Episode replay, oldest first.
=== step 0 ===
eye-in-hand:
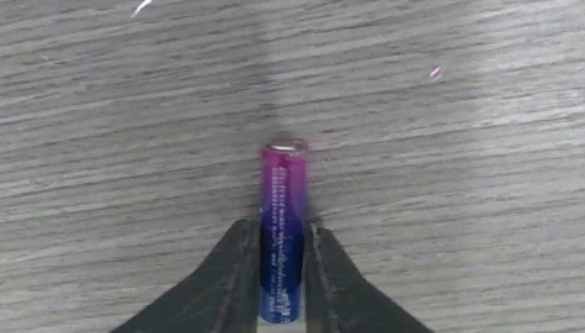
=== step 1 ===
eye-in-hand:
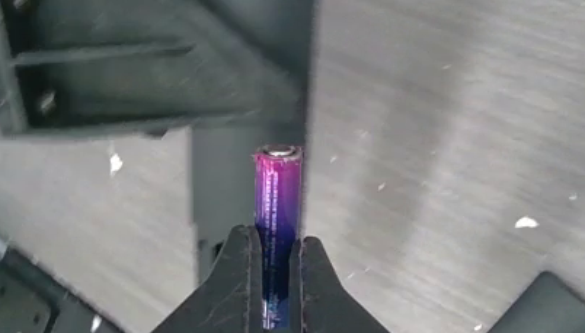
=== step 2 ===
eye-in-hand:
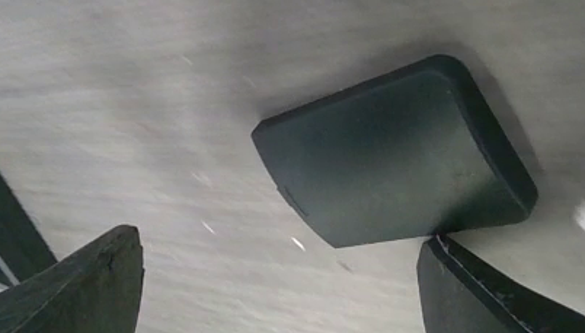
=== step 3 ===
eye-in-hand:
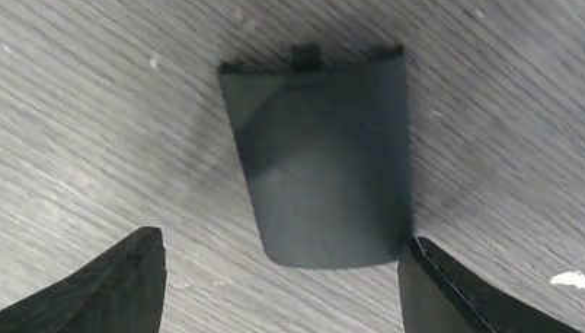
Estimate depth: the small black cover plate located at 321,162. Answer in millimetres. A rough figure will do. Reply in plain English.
I'd estimate 139 mm.
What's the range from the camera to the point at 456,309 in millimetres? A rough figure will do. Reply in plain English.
I'd say 94 mm.
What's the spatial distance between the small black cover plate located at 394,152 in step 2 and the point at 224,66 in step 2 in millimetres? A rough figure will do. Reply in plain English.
Estimated: 46 mm.
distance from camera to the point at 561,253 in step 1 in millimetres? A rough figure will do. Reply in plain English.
It's 332 mm away.
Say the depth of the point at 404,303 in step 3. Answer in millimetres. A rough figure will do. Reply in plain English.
I'd say 136 mm.
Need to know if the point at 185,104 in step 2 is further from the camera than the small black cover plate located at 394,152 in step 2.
yes
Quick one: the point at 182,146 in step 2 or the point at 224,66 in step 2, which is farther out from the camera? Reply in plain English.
The point at 182,146 in step 2 is farther.
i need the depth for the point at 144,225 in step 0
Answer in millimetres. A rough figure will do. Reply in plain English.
Depth: 155 mm.
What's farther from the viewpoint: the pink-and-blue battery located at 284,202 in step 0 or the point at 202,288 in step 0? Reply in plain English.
My answer is the pink-and-blue battery located at 284,202 in step 0.
